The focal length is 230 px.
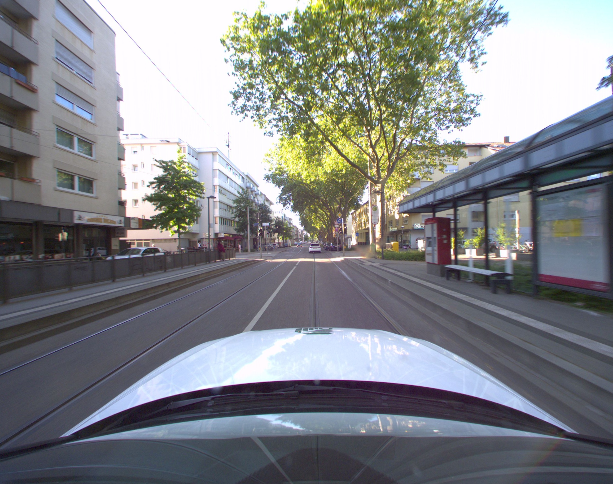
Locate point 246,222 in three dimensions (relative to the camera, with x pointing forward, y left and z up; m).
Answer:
(40.75, 11.42, 3.29)

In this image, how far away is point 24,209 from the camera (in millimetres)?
11374

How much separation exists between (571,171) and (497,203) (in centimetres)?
3943

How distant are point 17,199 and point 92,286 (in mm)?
10530

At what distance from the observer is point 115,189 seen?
18.7 m

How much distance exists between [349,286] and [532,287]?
15.1 ft

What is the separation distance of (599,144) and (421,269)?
24.5 ft

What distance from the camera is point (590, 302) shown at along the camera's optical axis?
405cm

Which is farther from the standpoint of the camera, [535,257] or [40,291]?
[40,291]

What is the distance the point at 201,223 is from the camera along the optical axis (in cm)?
3862

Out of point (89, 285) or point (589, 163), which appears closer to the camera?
point (589, 163)

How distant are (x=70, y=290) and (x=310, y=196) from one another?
32818mm

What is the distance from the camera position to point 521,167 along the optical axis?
3503 mm

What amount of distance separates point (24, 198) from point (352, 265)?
18.5 m

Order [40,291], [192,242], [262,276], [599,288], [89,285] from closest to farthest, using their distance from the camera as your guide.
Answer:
[599,288] → [40,291] → [89,285] → [262,276] → [192,242]

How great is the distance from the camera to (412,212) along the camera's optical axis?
8.60m

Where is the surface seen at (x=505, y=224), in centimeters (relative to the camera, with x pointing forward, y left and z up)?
(544, -462, 38)

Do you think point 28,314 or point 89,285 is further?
point 89,285

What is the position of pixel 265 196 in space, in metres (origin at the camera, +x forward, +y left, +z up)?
(77.53, 15.24, 14.75)

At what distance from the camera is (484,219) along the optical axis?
604cm

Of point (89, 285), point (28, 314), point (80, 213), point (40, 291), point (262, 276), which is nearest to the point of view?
point (28, 314)

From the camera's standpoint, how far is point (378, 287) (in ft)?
24.3

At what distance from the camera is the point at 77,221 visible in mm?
13834
